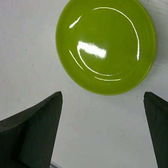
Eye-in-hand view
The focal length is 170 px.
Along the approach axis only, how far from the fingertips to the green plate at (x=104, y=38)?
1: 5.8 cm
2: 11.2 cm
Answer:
2: 11.2 cm
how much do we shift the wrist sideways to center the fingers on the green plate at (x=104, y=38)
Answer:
right 0.3 cm
